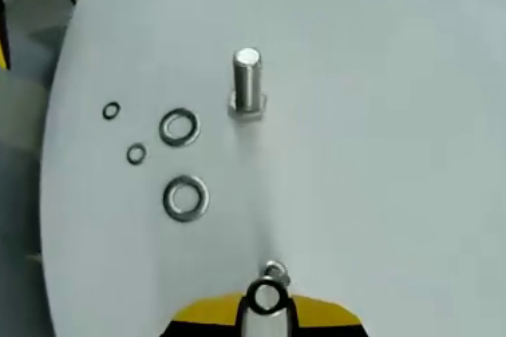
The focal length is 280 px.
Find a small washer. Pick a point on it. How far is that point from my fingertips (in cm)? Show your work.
Where the fingertips would meet: pixel (263, 304), depth ≈ 12.5 cm
Small washer: pixel (184, 181), depth ≈ 21.7 cm
Forward = object depth - fingertip depth = 21.7 - 12.5 = 9.2 cm
Right of the fingertips ≈ -6.0 cm
Down from the fingertips ≈ -5.7 cm
Total distance = √(forward² + right² + down²) = √(9.2² + (-6.0)² + (-5.7)²) = 12.4 cm
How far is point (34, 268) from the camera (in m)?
0.196
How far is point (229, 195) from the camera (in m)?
0.215
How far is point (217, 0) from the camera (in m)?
0.280
